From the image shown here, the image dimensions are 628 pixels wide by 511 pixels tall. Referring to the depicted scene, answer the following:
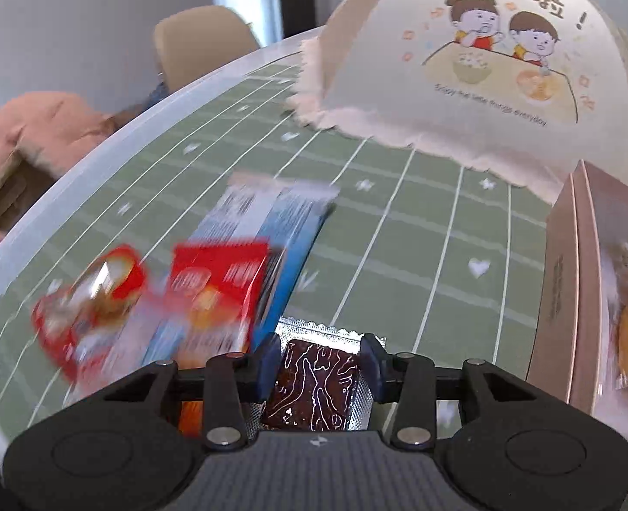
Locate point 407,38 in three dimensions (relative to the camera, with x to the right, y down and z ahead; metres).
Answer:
(0.097, -0.228, 0.273)

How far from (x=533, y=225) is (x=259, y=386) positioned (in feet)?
0.793

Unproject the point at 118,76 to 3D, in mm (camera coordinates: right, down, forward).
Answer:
(-1193, -1103, 1480)

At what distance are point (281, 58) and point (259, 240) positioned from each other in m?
0.491

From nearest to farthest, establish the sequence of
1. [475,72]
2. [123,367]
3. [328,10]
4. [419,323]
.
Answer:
[123,367] → [419,323] → [475,72] → [328,10]

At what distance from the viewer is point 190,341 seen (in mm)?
154

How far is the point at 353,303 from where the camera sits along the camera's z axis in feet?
0.612

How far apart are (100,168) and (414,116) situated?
363 millimetres

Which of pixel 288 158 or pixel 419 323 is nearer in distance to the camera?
pixel 419 323

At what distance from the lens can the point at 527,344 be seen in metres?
0.158

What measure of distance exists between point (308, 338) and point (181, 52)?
94.7 centimetres

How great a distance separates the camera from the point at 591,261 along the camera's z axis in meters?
0.121

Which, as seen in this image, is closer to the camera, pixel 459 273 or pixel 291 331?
pixel 291 331

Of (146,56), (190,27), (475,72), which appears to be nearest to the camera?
(475,72)

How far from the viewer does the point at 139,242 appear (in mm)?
230

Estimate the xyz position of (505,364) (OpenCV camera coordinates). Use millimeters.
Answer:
(109, 61, 152)

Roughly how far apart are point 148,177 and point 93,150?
0.564ft

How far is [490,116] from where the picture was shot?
10.20 inches

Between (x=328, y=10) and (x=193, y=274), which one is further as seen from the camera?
(x=328, y=10)

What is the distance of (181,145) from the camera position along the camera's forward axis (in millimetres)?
324

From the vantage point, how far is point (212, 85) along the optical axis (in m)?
0.449

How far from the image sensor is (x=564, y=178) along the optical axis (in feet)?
0.776

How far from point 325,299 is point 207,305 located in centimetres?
6.9
